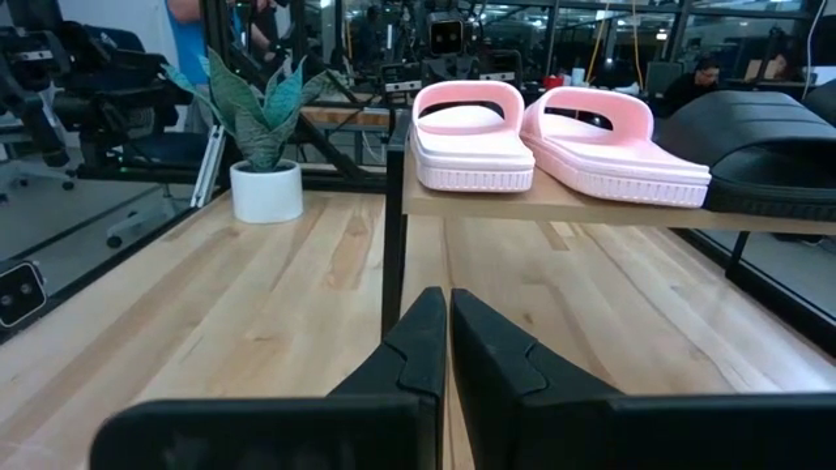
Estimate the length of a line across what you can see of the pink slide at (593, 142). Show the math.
True size ≈ 12.1 cm
Opposite edges: (521, 130), (673, 156)
Size in the image = sqrt((673 - 521)^2 + (156 - 130)^2) = 154 px
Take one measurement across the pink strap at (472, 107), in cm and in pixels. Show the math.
True size ≈ 9.4 cm
Opposite edges: (413, 107), (523, 107)
Size in the image = 523 - 413 = 110 px
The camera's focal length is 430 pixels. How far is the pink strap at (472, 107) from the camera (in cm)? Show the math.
Distance = focal length * true size / size in the image = 430 * 9.4 / 110 = 36.7 cm
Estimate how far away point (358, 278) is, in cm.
47.9
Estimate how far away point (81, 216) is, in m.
2.708
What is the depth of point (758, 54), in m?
3.502
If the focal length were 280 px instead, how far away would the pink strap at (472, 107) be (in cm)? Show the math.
Distance = focal length * true size / size in the image = 280 * 9.4 / 110 = 23.9 cm
